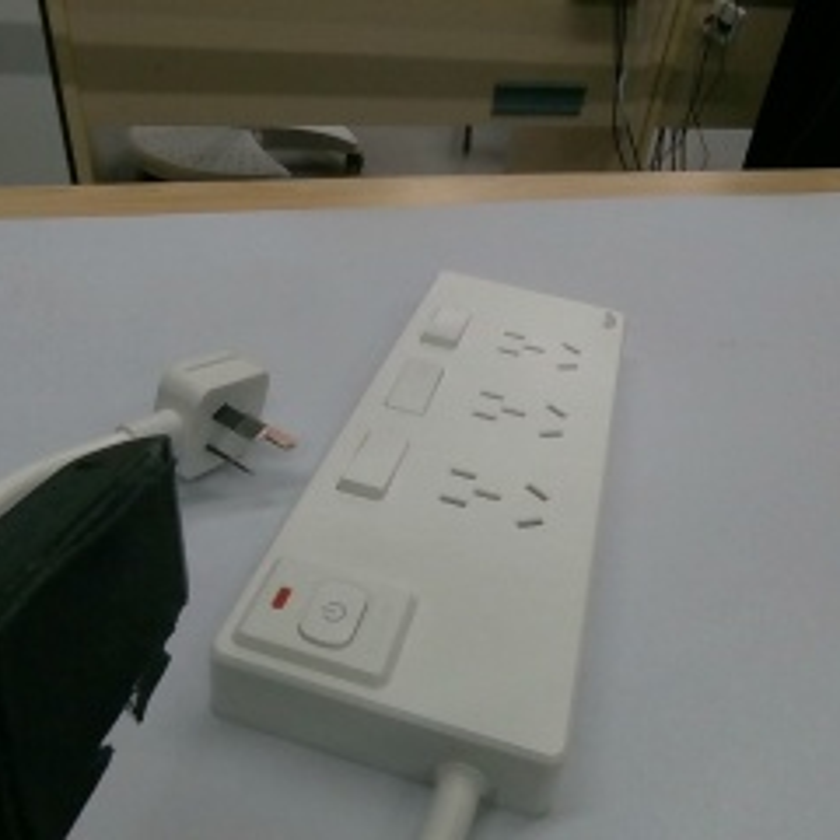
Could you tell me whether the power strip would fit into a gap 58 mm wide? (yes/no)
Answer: no
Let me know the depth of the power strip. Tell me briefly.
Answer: It's about 181 mm away.
